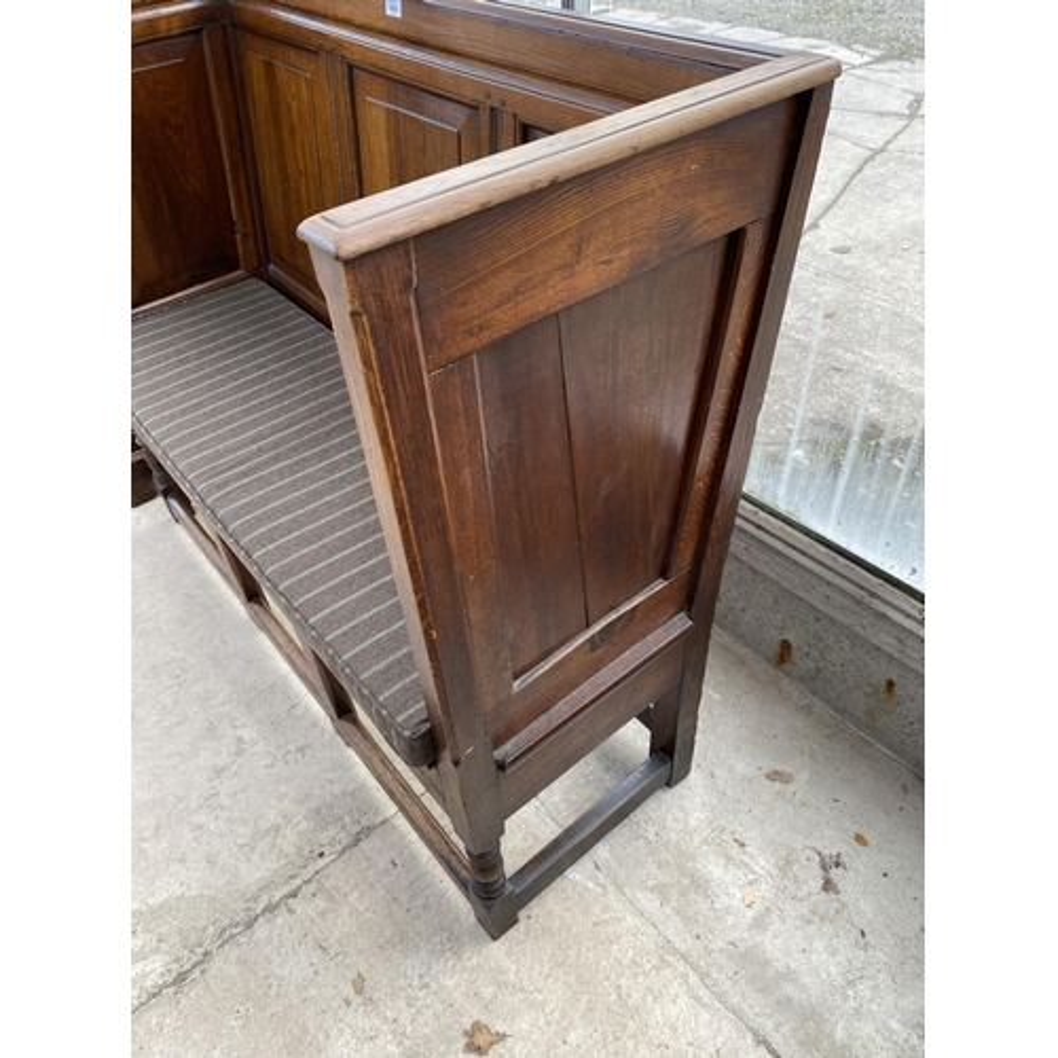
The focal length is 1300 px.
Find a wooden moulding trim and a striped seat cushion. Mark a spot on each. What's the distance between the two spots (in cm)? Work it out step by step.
Wooden moulding trim: pixel (557, 157), depth ≈ 118.6 cm
Striped seat cushion: pixel (284, 479), depth ≈ 187.3 cm
Offset across the image ≈ 46.3 cm
Depth offset = 187.3 - 118.6 = 68.7 cm
Total distance = √(offset across the image² + depth offset²) = √(46.3² + 68.7²) = 82.8 cm
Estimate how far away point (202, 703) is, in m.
2.138
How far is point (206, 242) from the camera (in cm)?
235.4
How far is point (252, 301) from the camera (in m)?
2.311
